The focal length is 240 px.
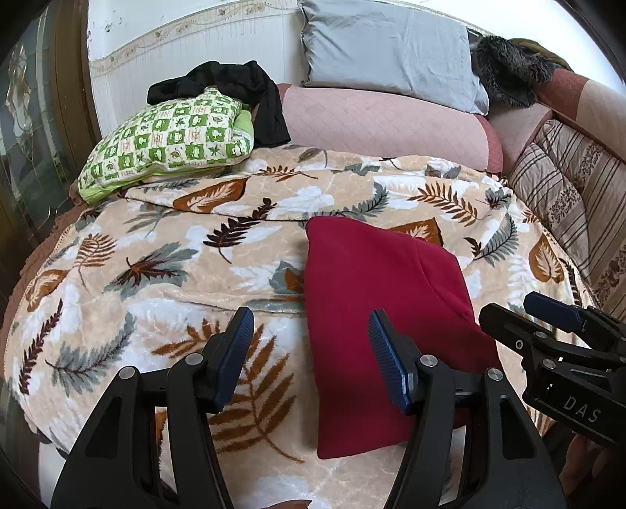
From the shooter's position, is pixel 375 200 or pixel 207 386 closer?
pixel 207 386

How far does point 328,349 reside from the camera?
196 millimetres

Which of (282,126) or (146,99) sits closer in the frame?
(282,126)

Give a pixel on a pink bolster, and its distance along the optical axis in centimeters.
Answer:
[384, 117], 55.0 centimeters

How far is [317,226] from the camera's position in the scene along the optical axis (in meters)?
0.298

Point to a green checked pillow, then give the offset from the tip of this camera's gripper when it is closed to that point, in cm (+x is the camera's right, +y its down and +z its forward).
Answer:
(168, 137), offset (-32.0, -30.6, 30.2)

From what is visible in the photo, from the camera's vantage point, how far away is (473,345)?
175mm

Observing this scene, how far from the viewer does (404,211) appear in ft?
1.454

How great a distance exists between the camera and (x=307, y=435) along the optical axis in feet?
0.571

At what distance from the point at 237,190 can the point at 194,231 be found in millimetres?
138

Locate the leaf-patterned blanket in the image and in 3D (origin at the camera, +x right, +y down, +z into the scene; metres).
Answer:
[164,282], at (-0.207, 0.037, 0.299)

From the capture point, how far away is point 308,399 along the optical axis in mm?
201

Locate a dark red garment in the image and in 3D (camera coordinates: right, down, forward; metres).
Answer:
(357, 287), at (0.048, 0.031, 0.236)

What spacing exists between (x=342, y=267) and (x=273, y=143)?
458mm

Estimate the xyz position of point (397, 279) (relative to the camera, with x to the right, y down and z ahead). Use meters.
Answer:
(0.093, 0.024, 0.243)

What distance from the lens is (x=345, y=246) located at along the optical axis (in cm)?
27.4

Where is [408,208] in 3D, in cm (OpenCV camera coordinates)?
(19.9, -9.7, 45.0)

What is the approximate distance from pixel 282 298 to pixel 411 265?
0.156 metres

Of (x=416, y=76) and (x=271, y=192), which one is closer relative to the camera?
(x=271, y=192)

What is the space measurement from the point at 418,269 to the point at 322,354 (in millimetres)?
144

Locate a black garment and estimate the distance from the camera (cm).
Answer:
[243, 90], 53.9 cm

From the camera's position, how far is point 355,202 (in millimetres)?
458
